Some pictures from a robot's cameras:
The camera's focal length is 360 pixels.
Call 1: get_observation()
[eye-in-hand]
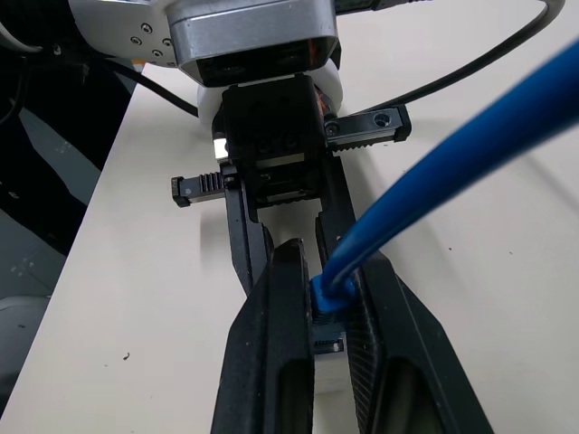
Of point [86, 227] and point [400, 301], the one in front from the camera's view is point [400, 301].
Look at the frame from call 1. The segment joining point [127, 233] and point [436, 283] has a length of 17.6 cm.
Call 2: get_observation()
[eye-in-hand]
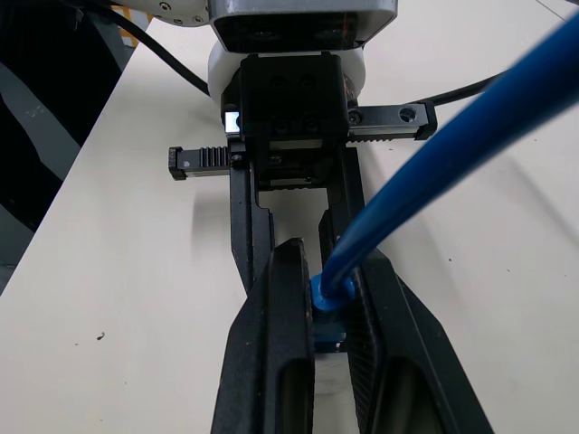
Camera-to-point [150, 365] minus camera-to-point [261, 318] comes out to 8.5 cm.
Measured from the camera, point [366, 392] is 6.7 cm away.
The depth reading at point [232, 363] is 6.1 cm.
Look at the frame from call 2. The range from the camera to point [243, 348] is 6.2 cm.
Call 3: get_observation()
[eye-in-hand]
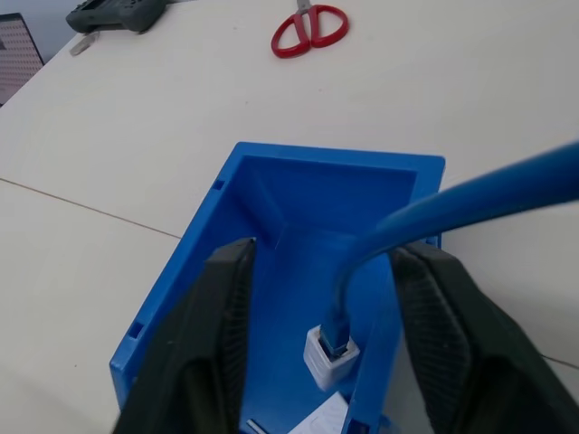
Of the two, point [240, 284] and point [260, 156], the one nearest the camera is point [240, 284].
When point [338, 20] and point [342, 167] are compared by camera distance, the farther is point [338, 20].
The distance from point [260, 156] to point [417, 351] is 15.0 cm.
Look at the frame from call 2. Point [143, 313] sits 16.3 cm from the camera.
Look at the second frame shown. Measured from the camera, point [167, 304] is 16.5 cm away.
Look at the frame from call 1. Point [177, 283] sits 19.0 cm from the camera.
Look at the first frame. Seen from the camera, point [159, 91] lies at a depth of 22.7 cm.
